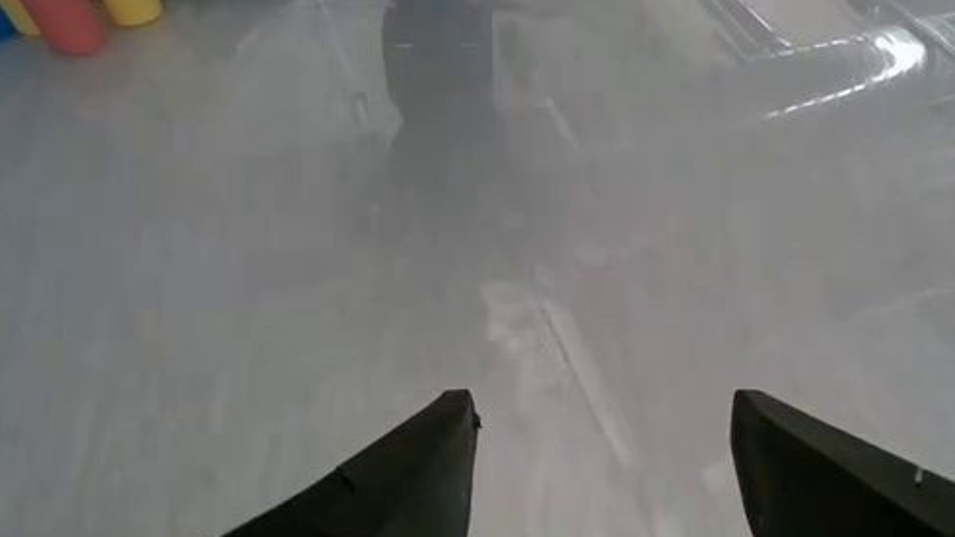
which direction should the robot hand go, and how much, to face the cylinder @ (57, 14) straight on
26.3 centimetres to the left; 8.8 centimetres up.
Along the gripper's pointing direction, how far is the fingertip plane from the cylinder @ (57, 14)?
Approximately 26.5 centimetres.
